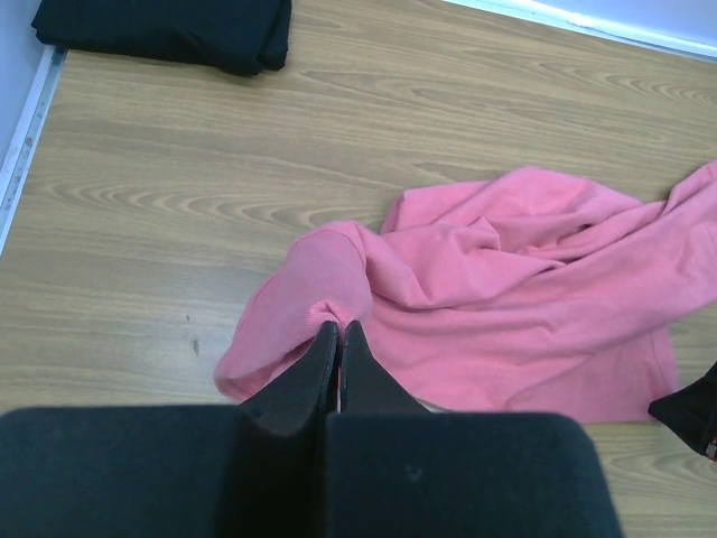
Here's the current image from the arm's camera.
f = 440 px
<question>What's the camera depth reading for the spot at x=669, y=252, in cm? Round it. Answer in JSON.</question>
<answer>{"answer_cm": 47}</answer>
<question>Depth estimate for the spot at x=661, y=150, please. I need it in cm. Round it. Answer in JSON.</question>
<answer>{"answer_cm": 53}</answer>
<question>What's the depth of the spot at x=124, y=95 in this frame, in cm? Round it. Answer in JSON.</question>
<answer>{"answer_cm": 43}</answer>
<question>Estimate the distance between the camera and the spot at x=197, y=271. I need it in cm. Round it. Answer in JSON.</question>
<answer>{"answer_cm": 39}</answer>
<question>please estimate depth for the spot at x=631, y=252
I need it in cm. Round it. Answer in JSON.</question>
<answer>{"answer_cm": 45}</answer>
